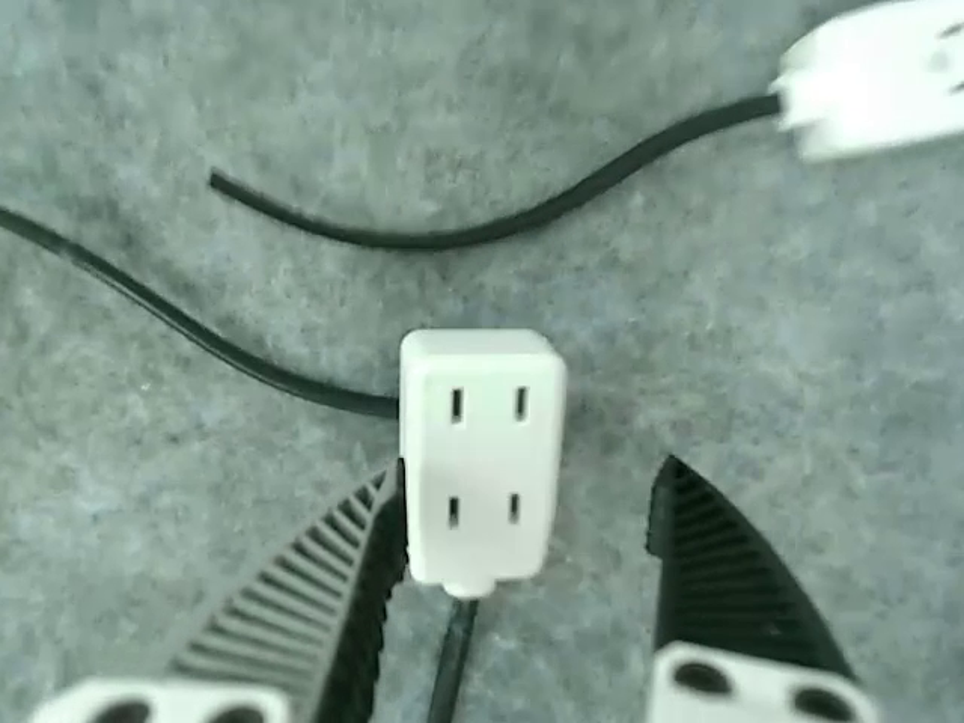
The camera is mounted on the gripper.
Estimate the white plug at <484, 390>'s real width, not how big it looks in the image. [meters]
around 0.029 meters

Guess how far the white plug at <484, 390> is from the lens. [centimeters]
around 12.4 centimeters

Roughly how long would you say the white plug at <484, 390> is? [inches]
around 2.1 inches

